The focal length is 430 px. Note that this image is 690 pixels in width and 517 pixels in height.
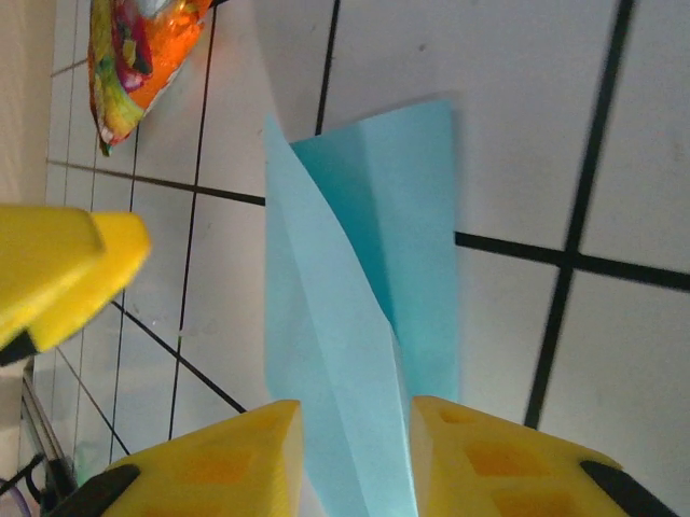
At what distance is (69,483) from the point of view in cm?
42.8

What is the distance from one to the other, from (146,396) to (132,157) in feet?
0.563

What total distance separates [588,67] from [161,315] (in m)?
0.258

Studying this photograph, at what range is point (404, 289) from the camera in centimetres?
13.7

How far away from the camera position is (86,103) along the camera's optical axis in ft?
1.307

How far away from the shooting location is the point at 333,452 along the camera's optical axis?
0.159 metres

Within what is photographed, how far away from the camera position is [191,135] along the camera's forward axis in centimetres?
24.4

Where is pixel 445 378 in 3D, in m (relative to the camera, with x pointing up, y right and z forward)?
(-0.034, 0.030, 0.126)

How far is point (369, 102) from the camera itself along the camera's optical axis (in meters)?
0.149

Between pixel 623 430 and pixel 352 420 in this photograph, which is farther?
pixel 352 420

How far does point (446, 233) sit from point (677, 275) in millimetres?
56

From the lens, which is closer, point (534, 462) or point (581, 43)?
point (534, 462)

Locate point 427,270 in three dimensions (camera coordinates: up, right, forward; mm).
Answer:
(-2, 26, 131)

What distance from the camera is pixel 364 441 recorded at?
14.2 cm

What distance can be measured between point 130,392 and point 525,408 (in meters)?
0.290

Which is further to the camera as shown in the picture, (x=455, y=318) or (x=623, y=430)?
(x=455, y=318)

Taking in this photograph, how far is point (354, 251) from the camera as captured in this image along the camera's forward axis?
142mm
